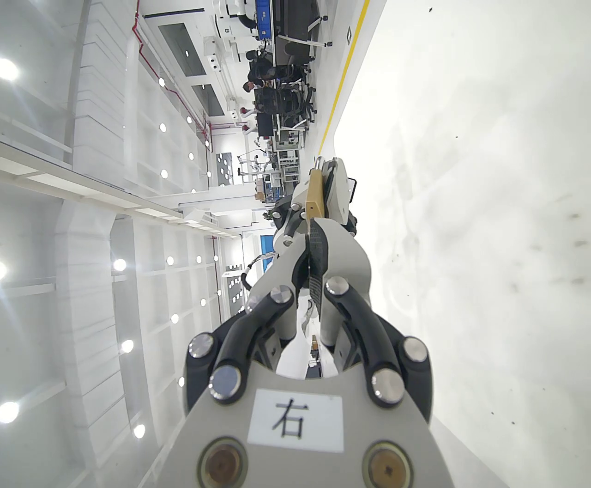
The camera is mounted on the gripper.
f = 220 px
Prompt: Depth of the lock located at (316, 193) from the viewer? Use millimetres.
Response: Around 159 mm.

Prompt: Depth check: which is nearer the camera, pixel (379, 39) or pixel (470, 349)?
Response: Pixel (470, 349).

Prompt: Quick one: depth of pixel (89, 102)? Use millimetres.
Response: Around 2770 mm.

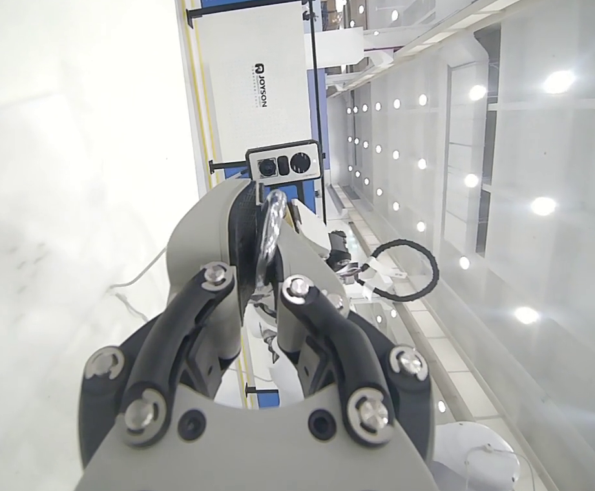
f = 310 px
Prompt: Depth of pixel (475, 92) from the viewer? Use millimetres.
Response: Around 4651 mm.

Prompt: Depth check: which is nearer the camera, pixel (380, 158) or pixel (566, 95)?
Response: Pixel (566, 95).

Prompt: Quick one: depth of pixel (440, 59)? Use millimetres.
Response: Around 5133 mm.

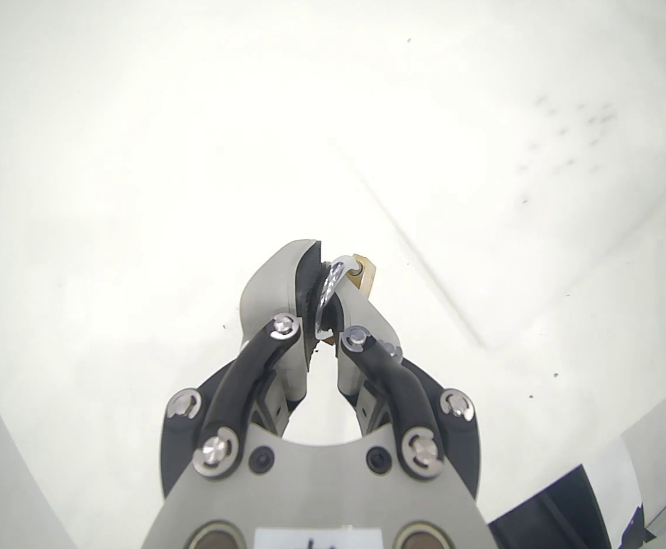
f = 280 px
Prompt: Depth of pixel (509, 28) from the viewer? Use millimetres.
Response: Around 206 mm.

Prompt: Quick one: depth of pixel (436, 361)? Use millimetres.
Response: Around 210 mm.

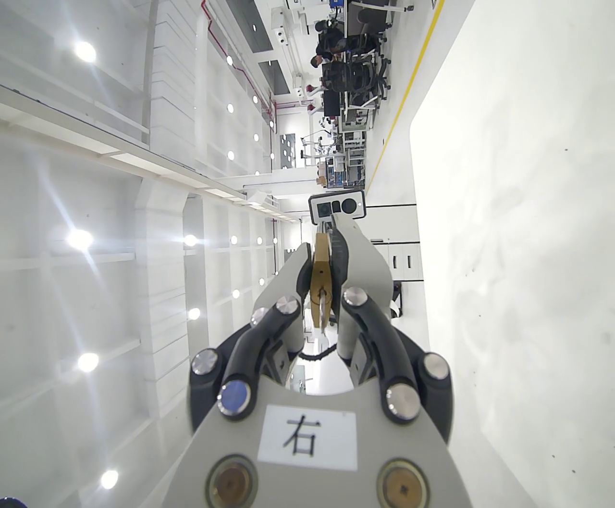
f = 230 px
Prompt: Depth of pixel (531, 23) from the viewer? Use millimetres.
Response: Around 179 mm.

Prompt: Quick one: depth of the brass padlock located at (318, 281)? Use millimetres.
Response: Around 113 mm.

